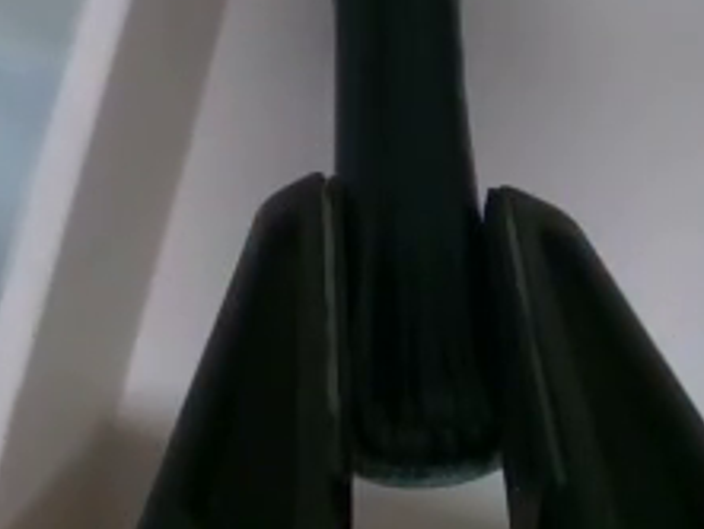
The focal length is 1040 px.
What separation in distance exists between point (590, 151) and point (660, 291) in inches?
3.14

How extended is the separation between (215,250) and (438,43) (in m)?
0.402

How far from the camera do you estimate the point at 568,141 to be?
1.787 ft

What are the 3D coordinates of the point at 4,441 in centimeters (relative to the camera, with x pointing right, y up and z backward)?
(-13.5, -6.8, -40.3)

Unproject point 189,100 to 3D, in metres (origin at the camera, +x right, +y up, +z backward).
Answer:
(-0.081, 0.081, -0.515)

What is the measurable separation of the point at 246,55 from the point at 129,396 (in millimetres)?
184

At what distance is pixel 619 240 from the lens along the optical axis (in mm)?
536

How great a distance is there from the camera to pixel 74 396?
18.21 inches

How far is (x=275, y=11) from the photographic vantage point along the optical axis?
0.533 metres

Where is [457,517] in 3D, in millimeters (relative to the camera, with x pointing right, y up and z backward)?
(48, -117, -486)

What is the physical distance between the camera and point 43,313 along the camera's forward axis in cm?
41.0

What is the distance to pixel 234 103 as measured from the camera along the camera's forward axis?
1.760ft

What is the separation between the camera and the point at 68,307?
0.436 m

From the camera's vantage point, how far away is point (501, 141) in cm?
54.9

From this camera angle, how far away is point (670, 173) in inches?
21.18
